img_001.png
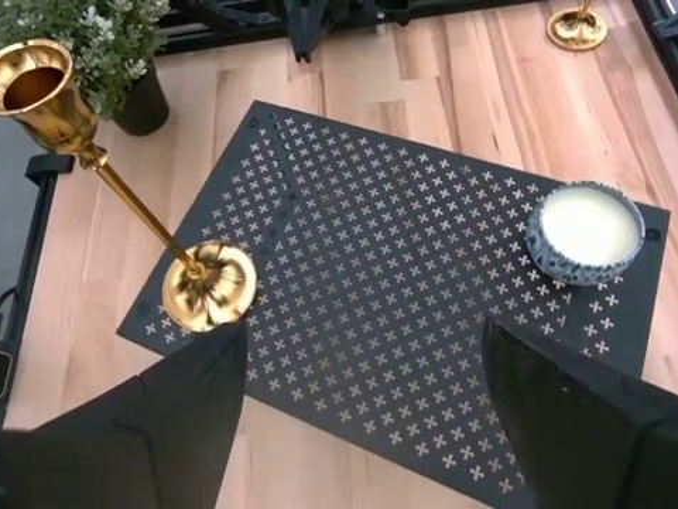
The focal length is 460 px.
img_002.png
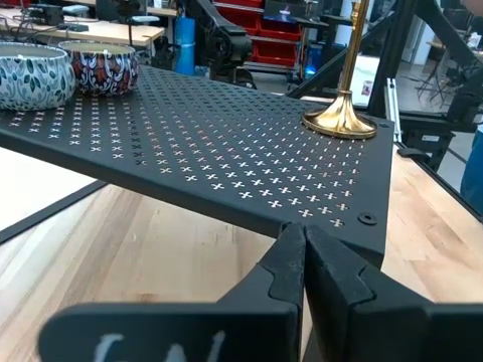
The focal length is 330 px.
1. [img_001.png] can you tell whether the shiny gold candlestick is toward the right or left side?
left
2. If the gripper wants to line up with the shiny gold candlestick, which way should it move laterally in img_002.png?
right
